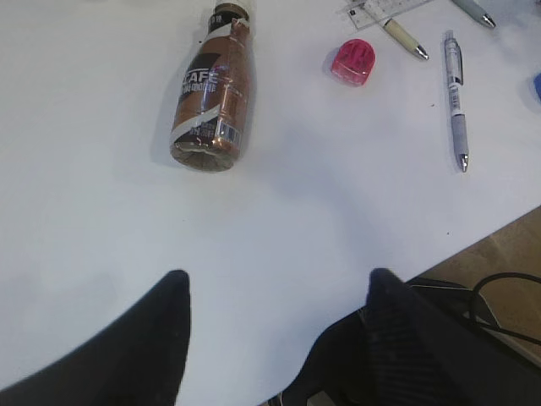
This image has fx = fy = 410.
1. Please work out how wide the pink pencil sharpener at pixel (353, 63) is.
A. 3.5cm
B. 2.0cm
A
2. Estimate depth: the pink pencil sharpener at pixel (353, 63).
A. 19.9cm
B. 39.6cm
B
